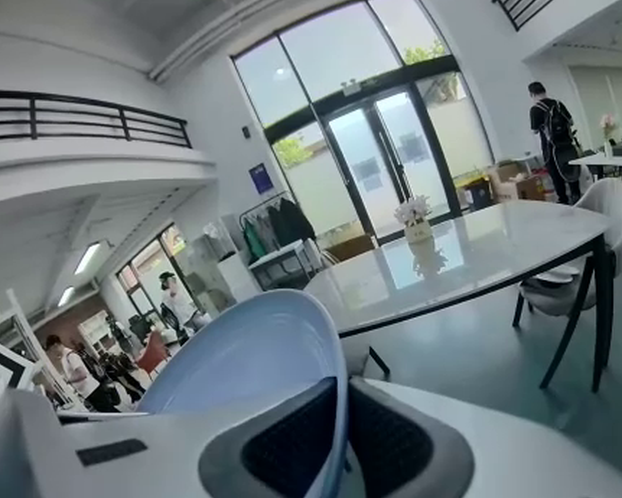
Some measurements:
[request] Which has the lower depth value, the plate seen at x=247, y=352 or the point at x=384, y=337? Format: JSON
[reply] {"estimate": "plate seen at x=247, y=352"}
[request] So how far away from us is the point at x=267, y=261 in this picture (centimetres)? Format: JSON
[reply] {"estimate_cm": 263.1}
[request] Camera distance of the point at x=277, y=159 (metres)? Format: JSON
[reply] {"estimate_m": 3.554}
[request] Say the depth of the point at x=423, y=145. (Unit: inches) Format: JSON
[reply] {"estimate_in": 118.9}
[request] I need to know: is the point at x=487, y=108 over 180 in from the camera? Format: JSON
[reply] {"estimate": false}
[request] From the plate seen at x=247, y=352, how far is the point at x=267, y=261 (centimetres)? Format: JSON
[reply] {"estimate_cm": 249.6}
